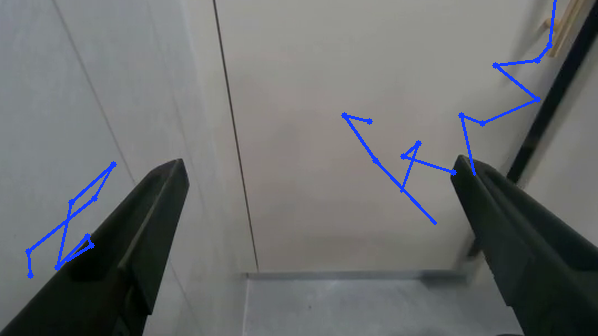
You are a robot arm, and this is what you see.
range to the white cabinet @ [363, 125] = 47.2 centimetres
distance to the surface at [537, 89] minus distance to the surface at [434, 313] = -28.7 centimetres
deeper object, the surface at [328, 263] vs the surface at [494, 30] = The surface at [328, 263]
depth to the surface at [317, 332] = 69.3 centimetres
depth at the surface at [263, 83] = 42.0 centimetres
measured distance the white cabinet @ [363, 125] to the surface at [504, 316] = 55.7 centimetres
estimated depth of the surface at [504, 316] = 72.6 centimetres
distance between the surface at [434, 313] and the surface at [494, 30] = 56.2 centimetres
